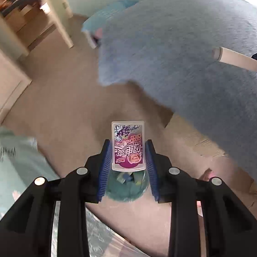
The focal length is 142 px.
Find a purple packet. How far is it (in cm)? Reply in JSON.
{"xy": [128, 146], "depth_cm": 11.4}
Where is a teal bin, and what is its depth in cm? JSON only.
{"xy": [127, 186], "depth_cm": 72.3}
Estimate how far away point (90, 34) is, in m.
0.889
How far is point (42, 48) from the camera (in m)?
1.391
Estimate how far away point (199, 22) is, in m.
0.254
